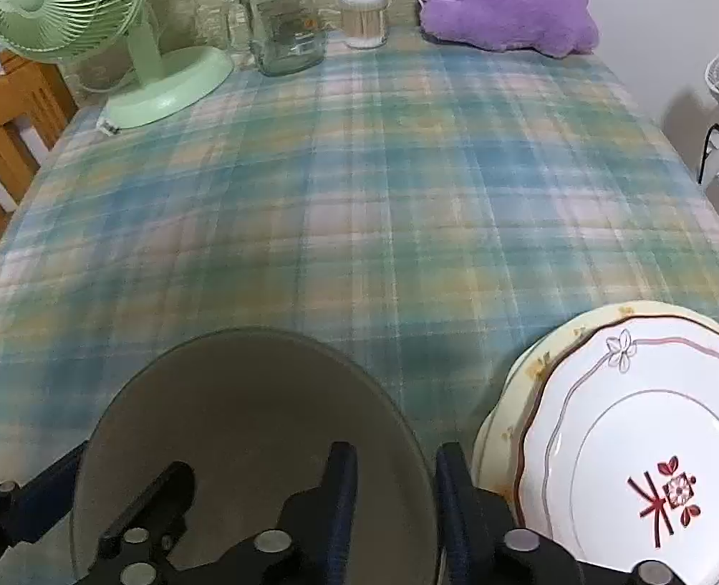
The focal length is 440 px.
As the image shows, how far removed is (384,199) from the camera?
31.5 centimetres

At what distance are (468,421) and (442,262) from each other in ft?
0.35

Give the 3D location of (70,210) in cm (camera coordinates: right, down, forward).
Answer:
(-28.2, -8.7, 36.0)

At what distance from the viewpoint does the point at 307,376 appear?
130 mm

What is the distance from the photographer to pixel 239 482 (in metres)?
0.14

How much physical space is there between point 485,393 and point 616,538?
104mm

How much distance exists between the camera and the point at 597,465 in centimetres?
17.2

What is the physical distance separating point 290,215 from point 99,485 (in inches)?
8.99

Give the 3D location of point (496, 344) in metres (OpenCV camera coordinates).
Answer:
(0.078, 0.029, 0.241)

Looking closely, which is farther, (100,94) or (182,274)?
(100,94)

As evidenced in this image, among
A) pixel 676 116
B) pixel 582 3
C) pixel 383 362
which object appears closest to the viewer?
pixel 383 362

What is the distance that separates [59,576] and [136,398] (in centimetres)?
16.9

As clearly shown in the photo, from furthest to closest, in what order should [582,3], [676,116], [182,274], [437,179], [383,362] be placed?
[676,116] → [582,3] → [437,179] → [182,274] → [383,362]

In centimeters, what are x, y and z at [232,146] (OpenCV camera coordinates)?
(-11.6, -13.3, 37.5)

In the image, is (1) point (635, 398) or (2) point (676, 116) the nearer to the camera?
(1) point (635, 398)

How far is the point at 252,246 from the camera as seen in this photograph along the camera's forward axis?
11.82 inches

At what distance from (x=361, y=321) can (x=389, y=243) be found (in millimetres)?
62

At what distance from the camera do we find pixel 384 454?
110mm

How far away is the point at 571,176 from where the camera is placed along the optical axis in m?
0.32

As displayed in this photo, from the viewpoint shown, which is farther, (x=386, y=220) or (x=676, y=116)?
(x=676, y=116)

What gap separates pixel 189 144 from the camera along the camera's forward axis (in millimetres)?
388

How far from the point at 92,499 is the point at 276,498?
6.8 centimetres

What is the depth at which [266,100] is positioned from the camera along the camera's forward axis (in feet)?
1.37
